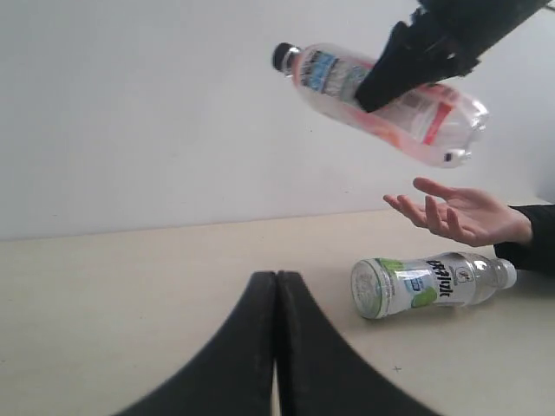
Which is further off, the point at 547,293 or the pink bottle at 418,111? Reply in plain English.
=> Looking at the point at 547,293 and the pink bottle at 418,111, the one further back is the point at 547,293.
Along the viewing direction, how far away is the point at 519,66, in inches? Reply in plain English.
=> The point at 519,66 has a depth from the camera of 34.5 inches.
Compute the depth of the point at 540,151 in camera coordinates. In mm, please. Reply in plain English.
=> In this image, the depth of the point at 540,151 is roughly 999 millimetres.
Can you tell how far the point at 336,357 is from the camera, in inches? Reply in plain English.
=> The point at 336,357 sits 3.0 inches from the camera.
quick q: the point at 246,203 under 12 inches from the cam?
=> no
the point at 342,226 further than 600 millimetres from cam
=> yes
